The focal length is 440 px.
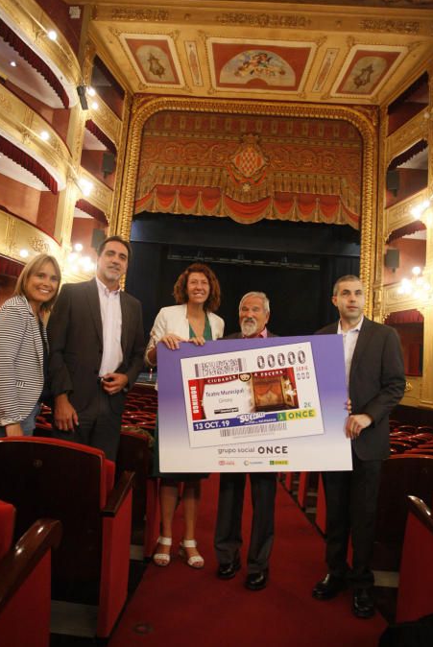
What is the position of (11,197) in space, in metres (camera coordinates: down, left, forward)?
(-2.49, 4.05, 8.71)

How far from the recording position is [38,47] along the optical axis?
23.8 feet

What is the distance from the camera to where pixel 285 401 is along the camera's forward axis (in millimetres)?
1985

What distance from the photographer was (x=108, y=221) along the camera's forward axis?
33.7ft

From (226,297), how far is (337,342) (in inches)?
455

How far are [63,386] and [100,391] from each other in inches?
7.5

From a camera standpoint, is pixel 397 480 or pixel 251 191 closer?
pixel 397 480

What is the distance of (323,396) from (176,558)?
1217 millimetres

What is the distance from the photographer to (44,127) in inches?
300

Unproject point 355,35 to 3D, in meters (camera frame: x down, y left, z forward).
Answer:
(-5.48, -2.65, 8.42)

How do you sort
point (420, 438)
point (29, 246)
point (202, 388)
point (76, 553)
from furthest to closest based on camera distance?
1. point (29, 246)
2. point (420, 438)
3. point (202, 388)
4. point (76, 553)

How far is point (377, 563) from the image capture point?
2.35 m

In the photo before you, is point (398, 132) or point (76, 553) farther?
point (398, 132)

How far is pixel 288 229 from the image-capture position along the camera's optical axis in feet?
38.5

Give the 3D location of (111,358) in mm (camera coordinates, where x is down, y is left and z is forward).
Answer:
(185, 553, 2349)

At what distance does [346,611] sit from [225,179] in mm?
9492

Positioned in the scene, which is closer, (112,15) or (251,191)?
(112,15)

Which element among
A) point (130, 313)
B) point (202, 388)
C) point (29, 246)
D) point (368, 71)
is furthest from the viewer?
point (368, 71)

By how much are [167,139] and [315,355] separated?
9.77m

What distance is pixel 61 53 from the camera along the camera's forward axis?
306 inches

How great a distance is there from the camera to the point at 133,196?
10496 mm

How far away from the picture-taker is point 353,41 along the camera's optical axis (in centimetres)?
860

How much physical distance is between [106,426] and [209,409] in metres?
0.58
